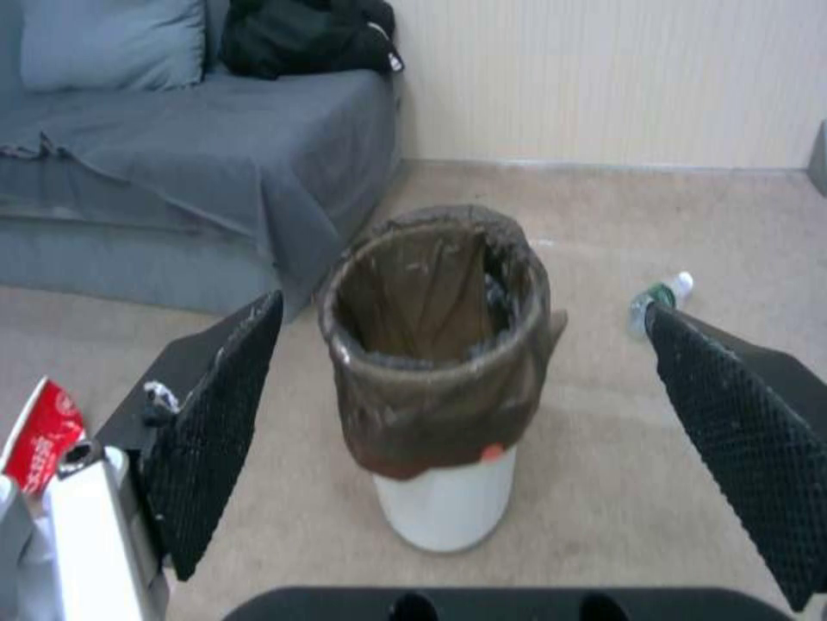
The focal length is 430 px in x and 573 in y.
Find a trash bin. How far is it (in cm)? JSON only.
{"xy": [439, 379], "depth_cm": 39.0}
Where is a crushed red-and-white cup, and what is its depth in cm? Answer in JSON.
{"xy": [42, 435], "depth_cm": 68.7}
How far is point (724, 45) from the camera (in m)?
1.091
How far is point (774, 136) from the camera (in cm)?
114.3
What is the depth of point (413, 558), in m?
0.542
